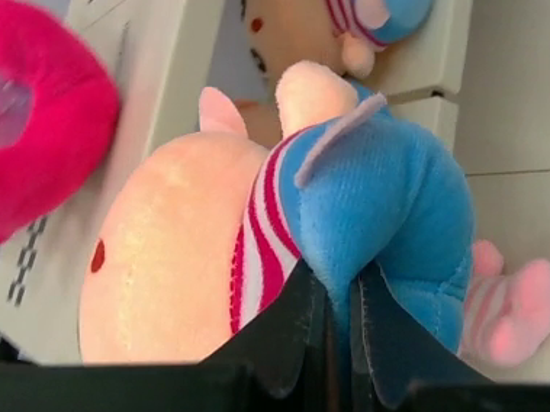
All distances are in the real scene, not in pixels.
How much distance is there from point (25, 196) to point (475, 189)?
45.6cm

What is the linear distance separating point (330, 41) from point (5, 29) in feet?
0.748

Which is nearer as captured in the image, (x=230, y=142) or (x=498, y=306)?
(x=230, y=142)

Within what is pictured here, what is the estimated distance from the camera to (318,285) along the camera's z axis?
0.115m

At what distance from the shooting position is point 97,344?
187 mm

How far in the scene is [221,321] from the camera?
0.163 m

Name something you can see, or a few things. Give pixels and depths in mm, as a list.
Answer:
- blue fabric (386, 192): 125 mm

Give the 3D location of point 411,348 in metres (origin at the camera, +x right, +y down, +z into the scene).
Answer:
(0.020, 0.021, 0.082)

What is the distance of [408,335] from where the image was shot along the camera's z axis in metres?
0.087

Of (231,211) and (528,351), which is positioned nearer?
(231,211)

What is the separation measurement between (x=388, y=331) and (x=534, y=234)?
498 mm

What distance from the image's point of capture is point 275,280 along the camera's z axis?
0.466 feet

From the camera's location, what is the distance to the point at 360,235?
12.0 centimetres

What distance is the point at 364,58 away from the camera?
420 millimetres

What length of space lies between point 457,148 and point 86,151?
1.454ft

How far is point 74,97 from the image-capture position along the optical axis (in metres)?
0.314

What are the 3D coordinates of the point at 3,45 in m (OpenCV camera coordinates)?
(-0.136, -0.081, 0.298)

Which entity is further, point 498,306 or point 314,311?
point 498,306
